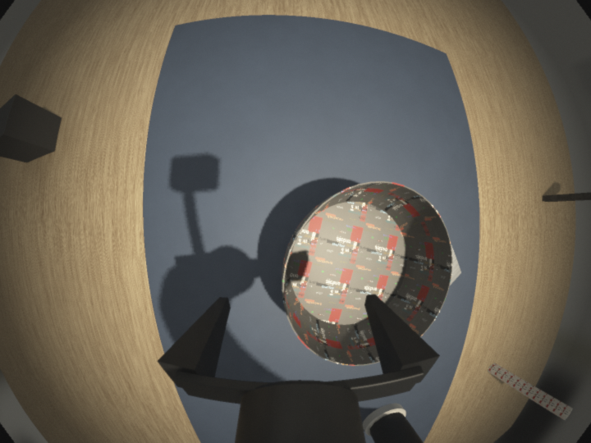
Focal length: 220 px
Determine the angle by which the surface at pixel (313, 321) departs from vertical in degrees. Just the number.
19

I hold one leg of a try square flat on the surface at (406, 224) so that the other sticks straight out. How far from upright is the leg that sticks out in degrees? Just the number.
74

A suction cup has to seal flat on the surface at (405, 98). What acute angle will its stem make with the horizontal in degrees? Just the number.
90

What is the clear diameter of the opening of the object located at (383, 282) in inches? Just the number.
7.5

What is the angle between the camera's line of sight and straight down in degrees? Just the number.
7

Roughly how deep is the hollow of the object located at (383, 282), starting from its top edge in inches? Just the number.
3.1

